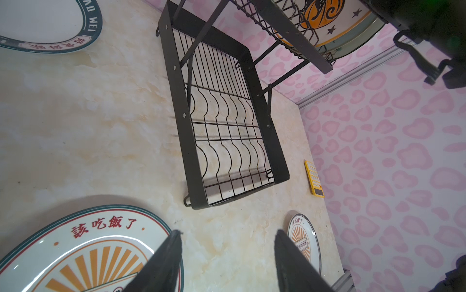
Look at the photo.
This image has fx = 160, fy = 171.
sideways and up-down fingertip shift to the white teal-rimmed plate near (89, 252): Left: 0.167 m, then down: 0.111 m.
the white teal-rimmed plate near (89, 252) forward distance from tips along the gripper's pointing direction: 0.064 m.
